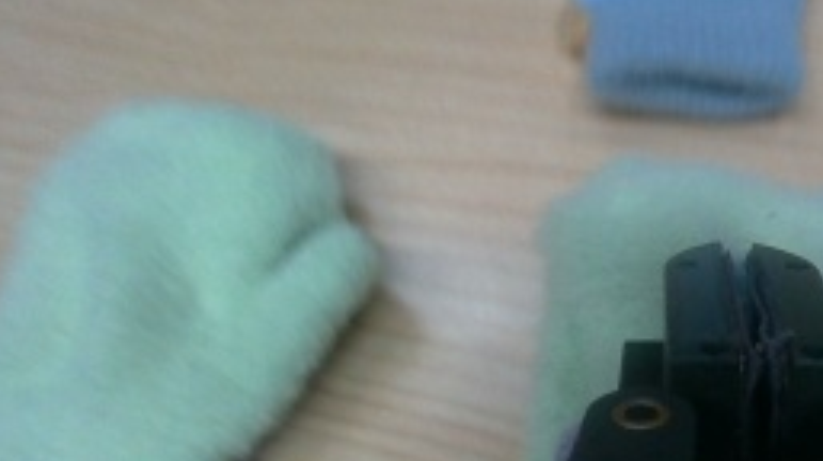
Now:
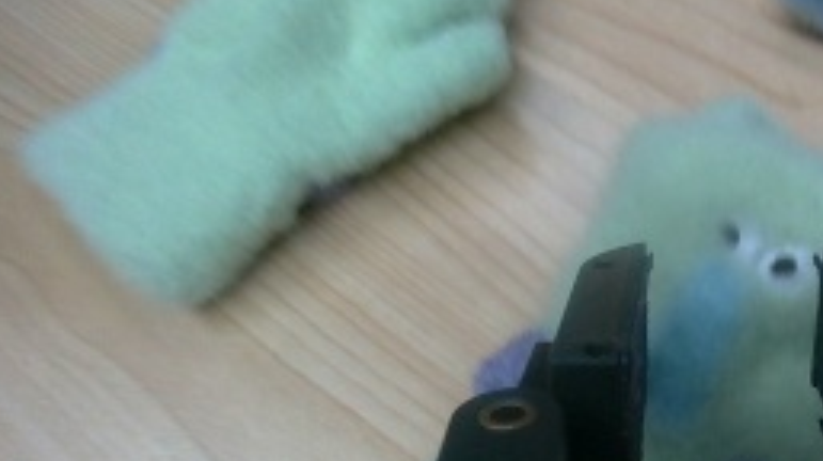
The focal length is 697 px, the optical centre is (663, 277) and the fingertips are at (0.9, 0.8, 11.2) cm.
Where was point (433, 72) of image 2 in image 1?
[309, 294]
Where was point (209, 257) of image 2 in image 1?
out of view
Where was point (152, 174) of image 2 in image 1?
out of view
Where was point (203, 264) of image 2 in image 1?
out of view
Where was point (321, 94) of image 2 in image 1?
[199, 366]
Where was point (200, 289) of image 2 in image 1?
out of view
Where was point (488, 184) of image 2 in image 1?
[404, 374]
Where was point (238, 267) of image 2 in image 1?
out of view
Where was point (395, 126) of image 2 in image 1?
[295, 364]
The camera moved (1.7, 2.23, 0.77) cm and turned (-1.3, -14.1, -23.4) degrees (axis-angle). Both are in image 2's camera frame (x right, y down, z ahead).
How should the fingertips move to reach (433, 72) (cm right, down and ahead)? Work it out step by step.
Match in image 1: (309, 294)
Lens distortion: small
With the camera's turn undone = (309, 294) rotated by (1.3, 14.1, 23.4) degrees = (523, 180)
Parallax in y = 180 − 72 = 108 px
Pixels from centre = 180 − 277 = -97 px
Depth = (focal length × move down − pixels from centre × move ahead) / parallax = (697 × 2.23 − (-97) × 0.77) / 108 = (1554.31 − (-74.69)) / 108 = 1629 / 108 = 15.1 cm
Right of the camera = (x − centre x) × depth / focal length = (433 − 663) × 15.1 / 697 = -5.0 cm
Down from the camera = (y − centre y) × depth / focal length = (72 − 277) × 15.1 / 697 = -4.4 cm
From the fingertips = (right, down, depth) − fingertips = (-5.0, -4.4, 15.1) − (0.9, 0.8, 11.2) = (-5.9, -5.2, 3.9) cm
If I closed now, would that point be between the fingertips? no
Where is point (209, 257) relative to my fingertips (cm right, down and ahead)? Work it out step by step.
Match in image 1: out of view, so can't triangulate
Estimated depth ≈ 13.3 cm
Right of the camera = (x − centre x) × depth / focal length = (209 − 663) × 13.3 / 697 = -8.7 cm
Down from the camera = (y − centre y) × depth / focal length = (257 − 277) × 13.3 / 697 = -0.4 cm
From the fingertips = (right, down, depth) − fingertips = (-8.7, -0.4, 13.3) − (0.9, 0.8, 11.2) = (-9.6, -1.2, 2.1) cm
If I closed now, would that point be between the fingertips? no
